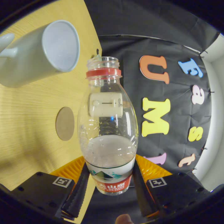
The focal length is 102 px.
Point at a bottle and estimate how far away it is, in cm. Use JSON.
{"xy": [108, 124], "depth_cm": 8.6}
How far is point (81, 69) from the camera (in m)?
0.40
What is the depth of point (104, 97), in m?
0.09
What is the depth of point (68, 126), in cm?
27.4
